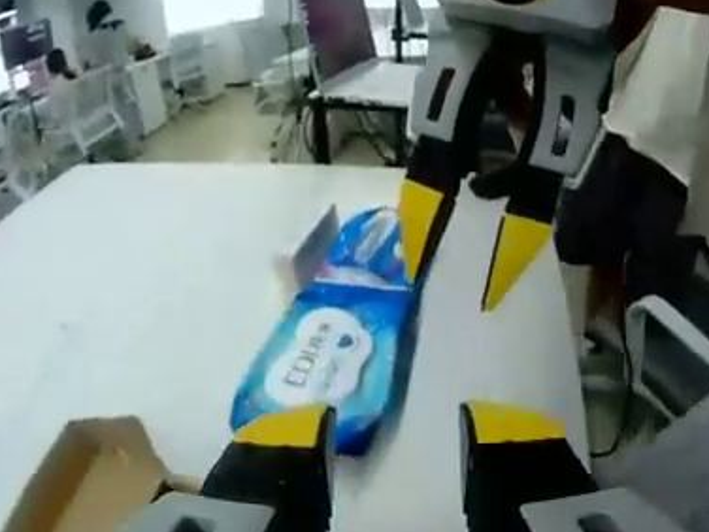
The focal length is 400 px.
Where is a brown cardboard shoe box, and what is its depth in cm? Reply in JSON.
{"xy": [102, 472], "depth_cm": 21.2}
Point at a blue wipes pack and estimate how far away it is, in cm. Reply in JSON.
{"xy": [340, 349], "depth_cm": 32.5}
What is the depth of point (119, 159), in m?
2.808
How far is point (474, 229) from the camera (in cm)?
54.5
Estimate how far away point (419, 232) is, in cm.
18.2
